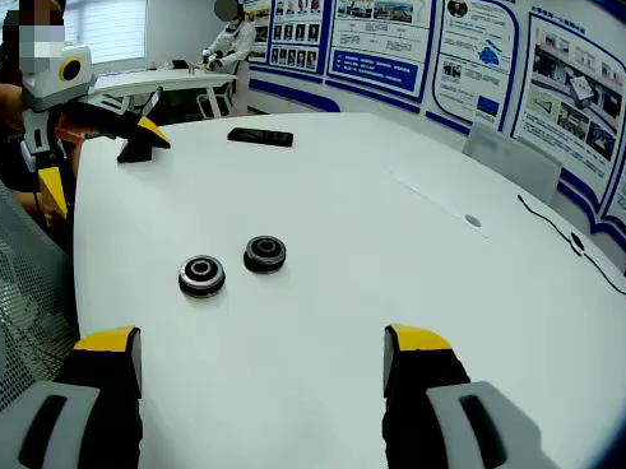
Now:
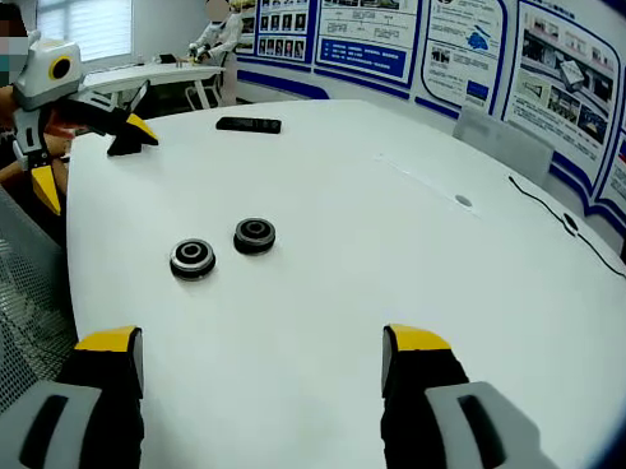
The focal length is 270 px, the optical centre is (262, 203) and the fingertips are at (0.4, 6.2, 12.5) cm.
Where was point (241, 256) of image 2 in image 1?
[251, 274]
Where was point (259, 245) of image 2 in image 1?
[269, 264]
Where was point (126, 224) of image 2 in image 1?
[135, 234]
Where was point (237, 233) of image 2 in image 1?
[248, 251]
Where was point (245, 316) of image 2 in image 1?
[253, 334]
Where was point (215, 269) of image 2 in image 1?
[224, 287]
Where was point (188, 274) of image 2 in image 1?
[196, 291]
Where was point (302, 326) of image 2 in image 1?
[309, 345]
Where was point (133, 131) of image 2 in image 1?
[145, 134]
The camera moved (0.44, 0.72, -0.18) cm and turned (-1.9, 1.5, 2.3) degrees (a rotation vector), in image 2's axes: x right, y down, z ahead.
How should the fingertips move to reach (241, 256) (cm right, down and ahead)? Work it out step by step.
Same point in image 1: (251, 274)
Lens distortion: small
Corrected for the turn = (251, 274) rotated by (1.9, -1.5, -2.3) degrees = (247, 265)
Parallax in y = 265 − 256 = 9 px, too small to triangulate
Depth by eye ≈ 27.3 cm
Right of the camera ≈ -2.2 cm
Down from the camera ≈ 5.5 cm
From the fingertips = (right, down, depth) − fingertips = (-2.2, 5.5, 27.3) − (0.4, 6.2, 12.5) = (-2.6, -0.7, 14.8) cm
Would the fingertips close on that exact spot? no
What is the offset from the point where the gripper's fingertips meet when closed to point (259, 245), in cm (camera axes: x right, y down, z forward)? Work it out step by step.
Same point in image 1: (269, 264)
Lens distortion: small
Corrected for the turn = (269, 264) rotated by (1.9, -1.5, -2.3) degrees = (264, 254)
Parallax in y = 254 − 245 = 9 px, too small to triangulate
Depth by eye ≈ 26.8 cm
Right of the camera = (x − centre x) × depth / focal length = (259 − 262) × 26.8 / 270 = -0.3 cm
Down from the camera = (y − centre y) × depth / focal length = (245 − 203) × 26.8 / 270 = 4.2 cm
From the fingertips = (right, down, depth) − fingertips = (-0.3, 4.2, 26.8) − (0.4, 6.2, 12.5) = (-0.7, -2.0, 14.3) cm
Would the fingertips close on that exact spot? no
